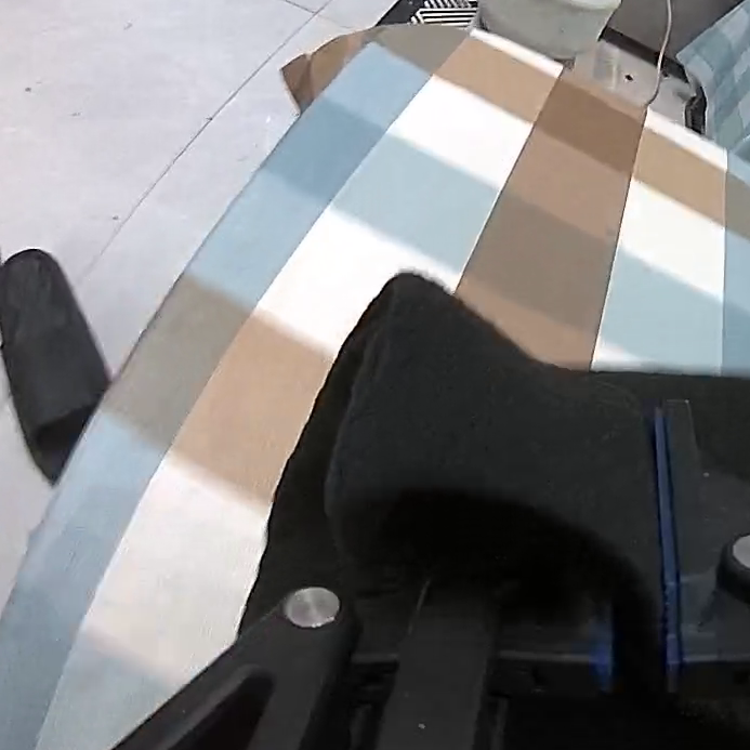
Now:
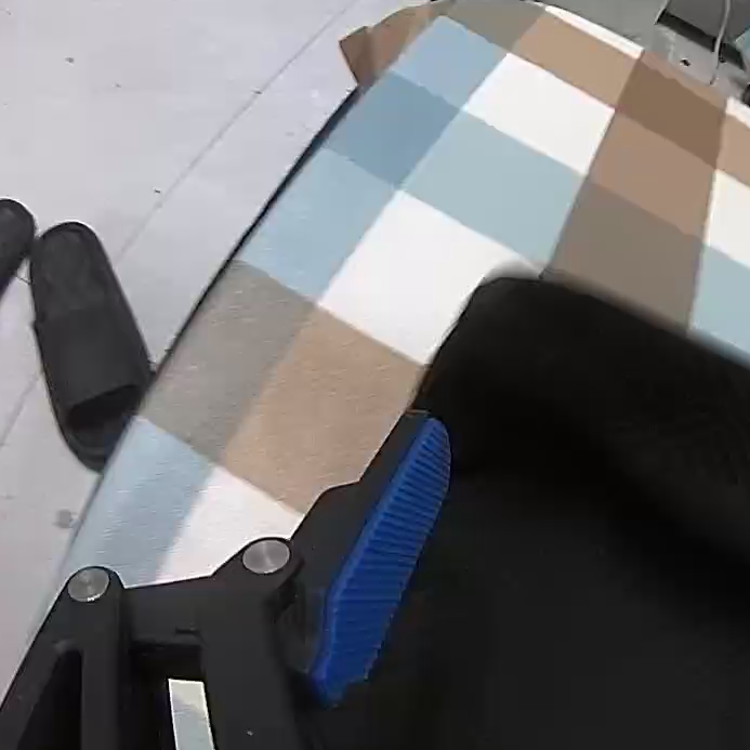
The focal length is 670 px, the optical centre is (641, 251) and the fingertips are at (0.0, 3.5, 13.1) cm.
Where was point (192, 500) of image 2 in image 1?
[138, 498]
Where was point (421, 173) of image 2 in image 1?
[348, 191]
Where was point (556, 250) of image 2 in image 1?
[472, 258]
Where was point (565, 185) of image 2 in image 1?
[483, 198]
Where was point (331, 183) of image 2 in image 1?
[267, 203]
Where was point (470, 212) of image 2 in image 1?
[393, 225]
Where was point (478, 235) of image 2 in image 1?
[402, 246]
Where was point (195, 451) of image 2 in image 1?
[142, 451]
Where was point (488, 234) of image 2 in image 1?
[410, 244]
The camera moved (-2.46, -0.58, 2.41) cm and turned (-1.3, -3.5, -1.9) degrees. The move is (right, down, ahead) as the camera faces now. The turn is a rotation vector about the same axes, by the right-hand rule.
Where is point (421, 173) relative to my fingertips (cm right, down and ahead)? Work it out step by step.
Match in image 1: (348, 191)
Lens distortion: too large to triangulate
Depth by eye ≈ 29.6 cm
Right of the camera ≈ -10.2 cm
Down from the camera ≈ -3.6 cm
Offset = (right, down, depth) - fingertips = (-10.2, -3.6, 29.6) - (0.0, 3.5, 13.1) = (-10.2, -7.1, 16.5) cm
Is that point where the fingertips would close? no
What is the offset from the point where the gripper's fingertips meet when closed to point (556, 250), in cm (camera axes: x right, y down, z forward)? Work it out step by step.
Match in image 1: (472, 258)
Lens distortion: too large to triangulate
Depth by eye ≈ 31.0 cm
Right of the camera = (x - centre x) × depth / focal length = (556 - 641) × 31.0 / 670 = -3.9 cm
Down from the camera = (y - centre y) × depth / focal length = (250 - 251) × 31.0 / 670 = 0.0 cm
Offset = (right, down, depth) - fingertips = (-3.9, 0.0, 31.0) - (0.0, 3.5, 13.1) = (-3.9, -3.5, 17.9) cm
Is that point where the fingertips would close? no
